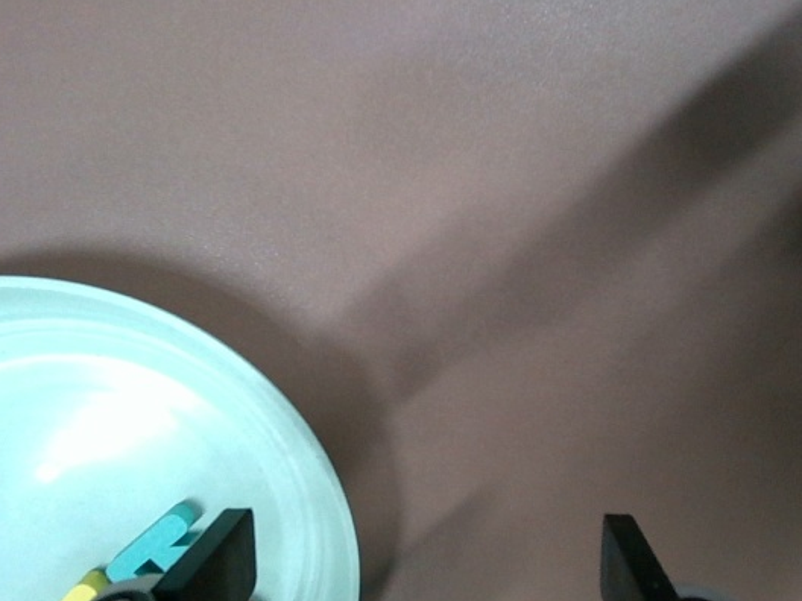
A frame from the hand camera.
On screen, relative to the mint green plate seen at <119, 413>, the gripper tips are lower.
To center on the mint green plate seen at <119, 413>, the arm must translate left.
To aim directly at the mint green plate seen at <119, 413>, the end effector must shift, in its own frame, up.
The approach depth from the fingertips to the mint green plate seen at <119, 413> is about 1.5 inches.
